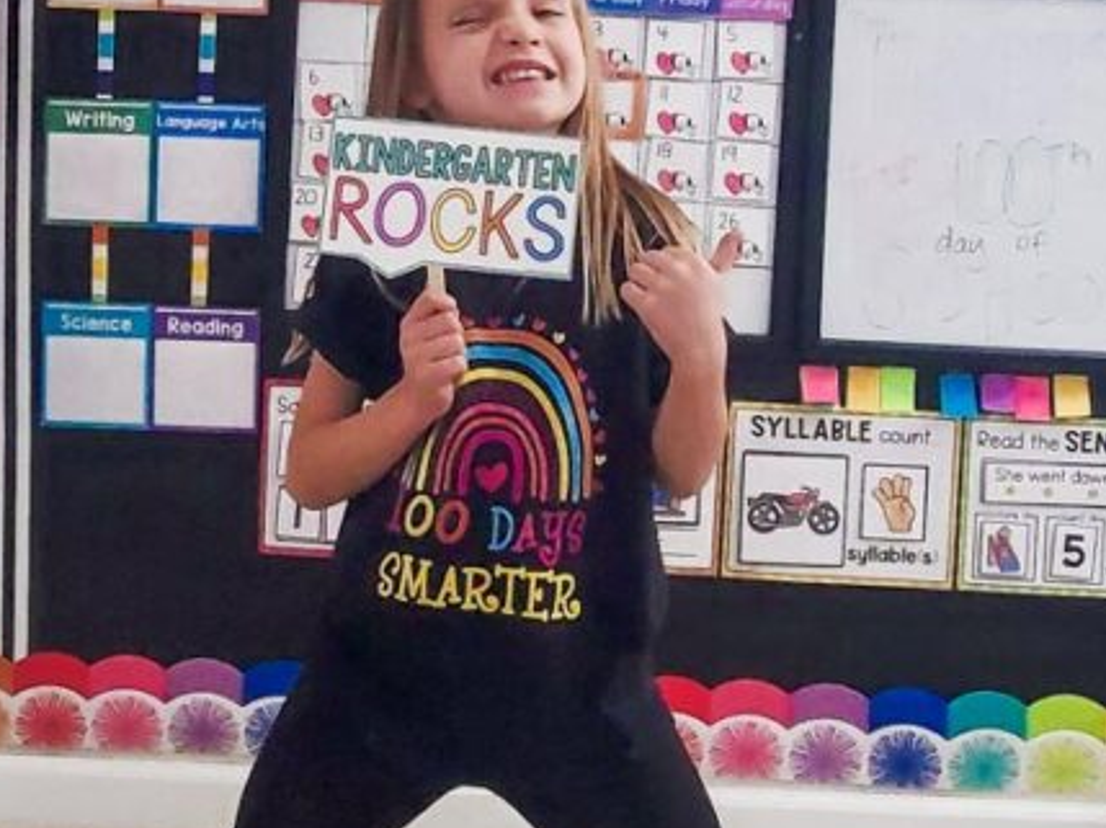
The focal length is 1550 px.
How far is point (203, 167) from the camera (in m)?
1.981
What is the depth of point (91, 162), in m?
1.987
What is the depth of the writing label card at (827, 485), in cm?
198.9
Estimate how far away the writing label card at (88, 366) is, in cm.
200.2
